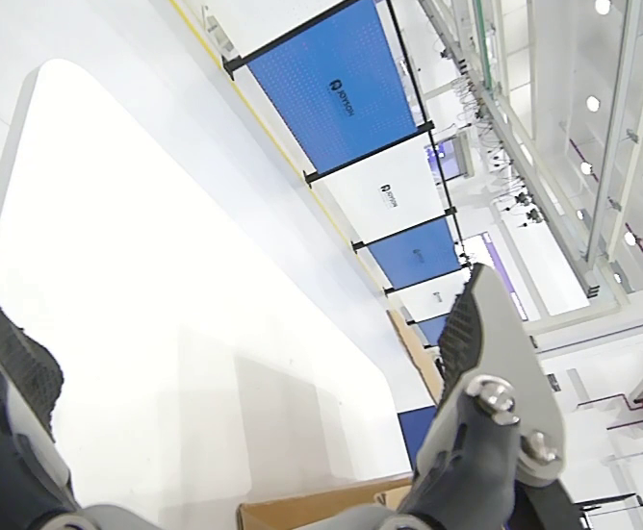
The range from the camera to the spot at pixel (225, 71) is 2.94 m.
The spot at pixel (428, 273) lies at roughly 5.77 m from the camera.
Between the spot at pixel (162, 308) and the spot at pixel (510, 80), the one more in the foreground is the spot at pixel (162, 308).
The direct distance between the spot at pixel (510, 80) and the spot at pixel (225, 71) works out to 5.43 m.
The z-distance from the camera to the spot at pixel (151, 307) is 0.31 m.
